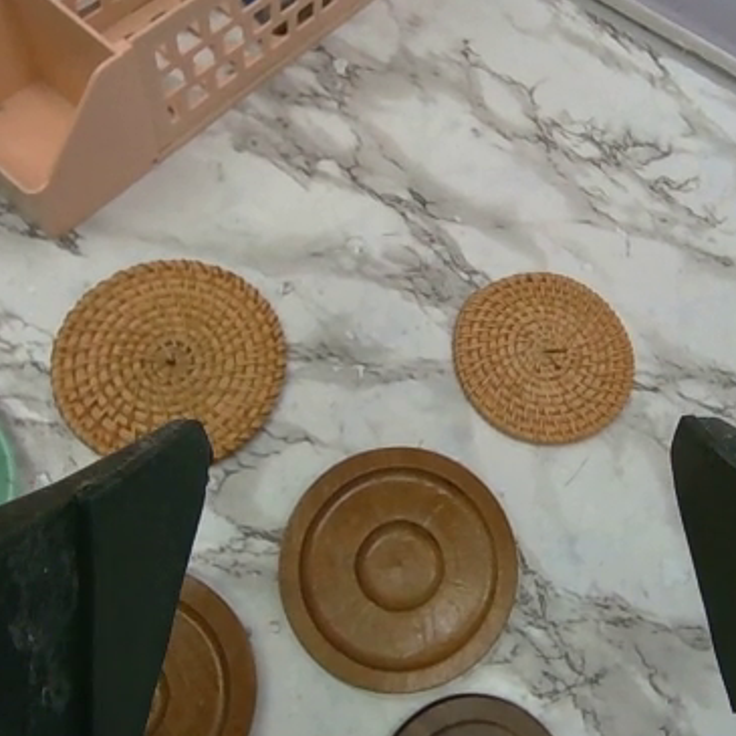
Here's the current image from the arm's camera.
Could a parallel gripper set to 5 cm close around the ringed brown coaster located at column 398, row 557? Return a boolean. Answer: False
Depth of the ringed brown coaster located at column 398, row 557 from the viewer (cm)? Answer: Around 37 cm.
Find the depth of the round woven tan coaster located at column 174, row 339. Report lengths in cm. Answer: Around 39 cm.
